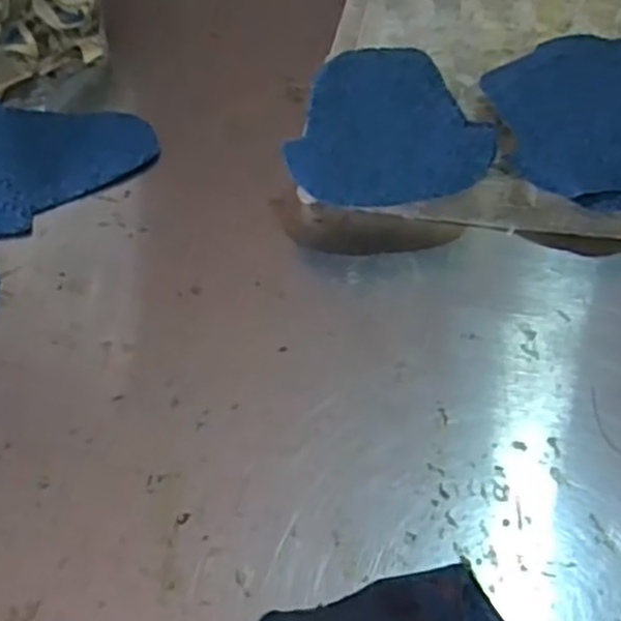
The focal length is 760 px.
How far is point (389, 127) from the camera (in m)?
0.495
